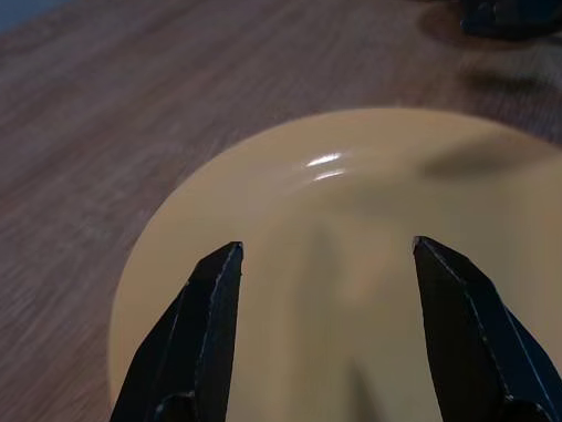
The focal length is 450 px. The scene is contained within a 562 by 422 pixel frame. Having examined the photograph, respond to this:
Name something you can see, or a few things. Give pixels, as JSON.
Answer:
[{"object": "round yellow plate", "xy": [394, 265]}]

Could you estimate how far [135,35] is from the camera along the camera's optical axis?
40.0 centimetres

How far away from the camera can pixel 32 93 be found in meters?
0.34

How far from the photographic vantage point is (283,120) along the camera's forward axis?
278mm

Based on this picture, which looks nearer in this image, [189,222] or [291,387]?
[291,387]

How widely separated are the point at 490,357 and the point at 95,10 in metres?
0.50

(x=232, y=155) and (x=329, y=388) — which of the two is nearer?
(x=329, y=388)

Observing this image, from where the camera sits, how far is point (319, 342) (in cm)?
16.5

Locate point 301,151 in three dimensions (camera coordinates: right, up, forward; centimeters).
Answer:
(1.1, 3.2, 24.1)

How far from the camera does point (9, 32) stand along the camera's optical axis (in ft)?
1.39

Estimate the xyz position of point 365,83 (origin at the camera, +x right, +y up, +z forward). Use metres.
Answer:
(0.056, 0.085, 0.299)

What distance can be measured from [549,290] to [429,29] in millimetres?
247

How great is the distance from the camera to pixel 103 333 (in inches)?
7.14

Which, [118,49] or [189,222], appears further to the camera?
[118,49]

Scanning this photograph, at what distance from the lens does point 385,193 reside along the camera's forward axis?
0.22 metres

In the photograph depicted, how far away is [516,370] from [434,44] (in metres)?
0.31

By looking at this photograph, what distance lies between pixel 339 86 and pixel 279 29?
0.12 metres

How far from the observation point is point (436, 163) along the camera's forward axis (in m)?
0.23
